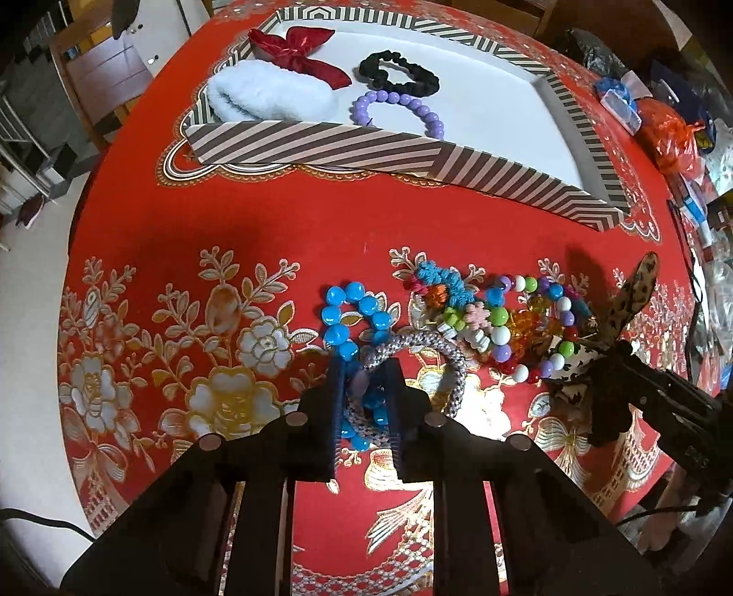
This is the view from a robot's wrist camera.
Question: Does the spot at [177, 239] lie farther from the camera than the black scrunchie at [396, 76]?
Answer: No

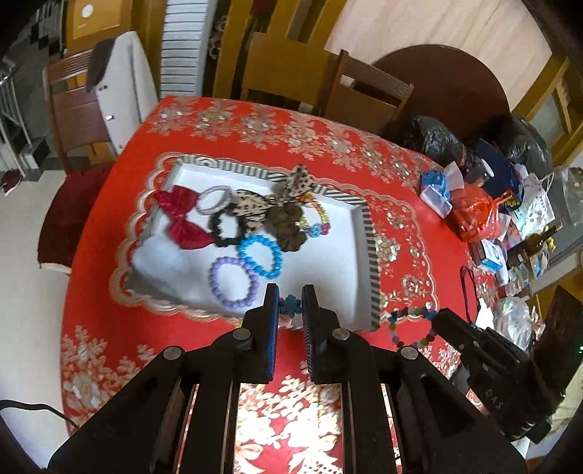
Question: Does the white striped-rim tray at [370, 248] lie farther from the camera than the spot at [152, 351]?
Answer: Yes

